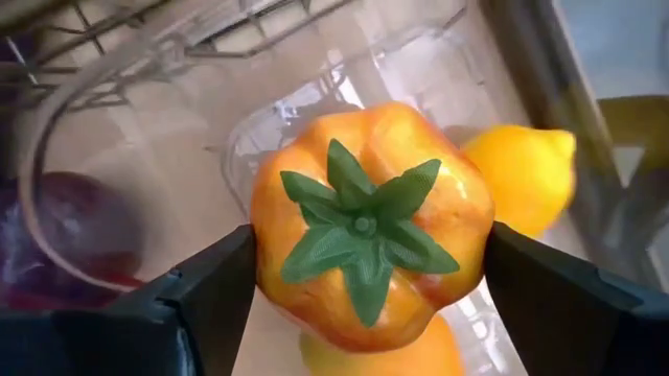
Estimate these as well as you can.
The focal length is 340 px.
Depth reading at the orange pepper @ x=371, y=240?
9.3 centimetres.
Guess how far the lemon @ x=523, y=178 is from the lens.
14.7 centimetres.
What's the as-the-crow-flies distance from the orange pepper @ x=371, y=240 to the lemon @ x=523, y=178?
9.1 centimetres.
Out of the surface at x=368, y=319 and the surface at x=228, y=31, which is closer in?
The surface at x=368, y=319.
